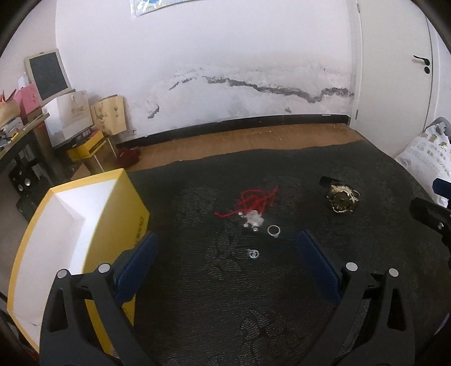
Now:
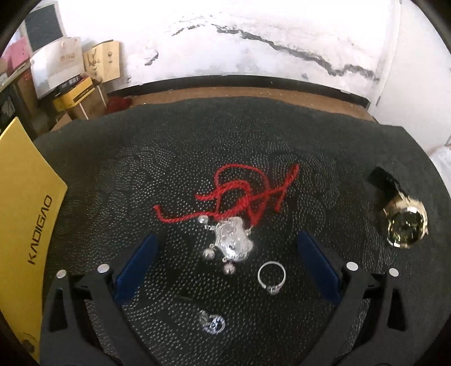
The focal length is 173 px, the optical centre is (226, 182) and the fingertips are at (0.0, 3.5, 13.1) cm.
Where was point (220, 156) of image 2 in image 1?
[241, 187]
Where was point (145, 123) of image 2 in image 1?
[189, 174]
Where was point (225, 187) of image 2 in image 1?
[247, 198]
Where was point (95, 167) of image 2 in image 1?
[167, 201]
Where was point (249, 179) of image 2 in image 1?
[257, 194]
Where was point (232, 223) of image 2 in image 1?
[253, 212]
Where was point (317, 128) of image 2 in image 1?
[290, 163]
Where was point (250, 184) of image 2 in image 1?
[258, 195]
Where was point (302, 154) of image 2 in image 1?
[282, 180]
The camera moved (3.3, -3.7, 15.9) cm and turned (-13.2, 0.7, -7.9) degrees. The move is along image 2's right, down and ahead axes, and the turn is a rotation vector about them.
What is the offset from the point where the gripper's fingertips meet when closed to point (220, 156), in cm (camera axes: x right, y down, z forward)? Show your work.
Match in image 1: (241, 187)
Lens distortion: small
Corrected for the turn = (241, 187) rotated by (13.2, -0.7, 7.9) degrees = (241, 149)
Parallax in x = 241 - 220 = 21 px
Pixels from centre = 241 - 226 = 15 px
Depth = (focal length · move right - pixels from centre · move ahead) / parallax = (173 · 3.3 - 15 · 15.9) / 21 = (570.9 - 238.5) / 21 = 332.4 / 21 = 15.8 cm
Right of the camera = (x - centre x) · depth / focal length = (220 - 226) · 15.8 / 173 = -0.5 cm
Down from the camera = (y - centre y) · depth / focal length = (156 - 182) · 15.8 / 173 = -2.4 cm
Offset = (right, down, depth) - fingertips = (-0.5, -2.4, 15.8) - (0.0, 3.5, 13.1) = (-0.5, -5.9, 2.7) cm
Between the fingers? no
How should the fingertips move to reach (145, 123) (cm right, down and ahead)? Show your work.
Match in image 1: (189, 174)
Lens distortion: too large to triangulate
Depth by eye ≈ 19.7 cm
Right of the camera ≈ -10.5 cm
Down from the camera ≈ -7.7 cm
Offset = (right, down, depth) - fingertips = (-10.5, -7.7, 19.7) - (0.0, 3.5, 13.1) = (-10.5, -11.2, 6.6) cm
Between the fingers? no
